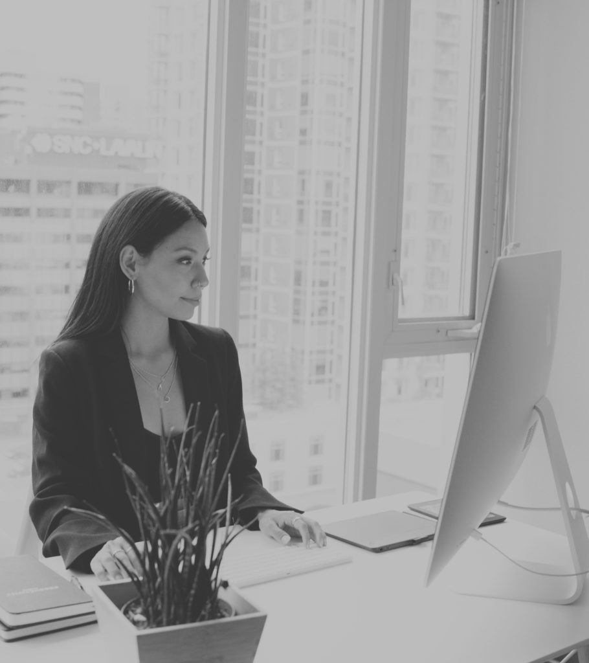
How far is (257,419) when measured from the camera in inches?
115

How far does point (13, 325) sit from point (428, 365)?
5.55 ft

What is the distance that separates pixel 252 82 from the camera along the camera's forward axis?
109 inches

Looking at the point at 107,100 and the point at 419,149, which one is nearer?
the point at 107,100

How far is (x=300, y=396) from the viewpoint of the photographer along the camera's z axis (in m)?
3.03

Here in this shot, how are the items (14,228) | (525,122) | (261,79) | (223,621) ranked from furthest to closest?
(525,122)
(261,79)
(14,228)
(223,621)

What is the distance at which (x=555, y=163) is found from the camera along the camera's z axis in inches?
131

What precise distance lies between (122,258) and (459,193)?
184cm

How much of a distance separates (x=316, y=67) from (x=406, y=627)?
212 cm

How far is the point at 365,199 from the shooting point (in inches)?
122

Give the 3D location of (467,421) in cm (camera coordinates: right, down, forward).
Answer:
(25, 13, 122)

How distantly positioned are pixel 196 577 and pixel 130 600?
13 cm

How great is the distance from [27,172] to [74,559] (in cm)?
126

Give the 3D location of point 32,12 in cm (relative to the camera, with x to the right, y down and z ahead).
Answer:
(-71, -86, 233)

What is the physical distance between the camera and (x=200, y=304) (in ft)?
9.04

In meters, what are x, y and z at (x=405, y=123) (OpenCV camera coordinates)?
(0.41, -0.76, 3.16)

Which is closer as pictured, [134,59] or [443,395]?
[134,59]

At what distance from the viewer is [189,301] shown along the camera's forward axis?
6.77 feet

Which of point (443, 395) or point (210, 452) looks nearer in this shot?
point (210, 452)

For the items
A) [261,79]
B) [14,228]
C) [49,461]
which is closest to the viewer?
[49,461]

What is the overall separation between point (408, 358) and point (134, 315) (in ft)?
5.04

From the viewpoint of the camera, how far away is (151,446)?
1.97 metres

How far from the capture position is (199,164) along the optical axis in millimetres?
2723
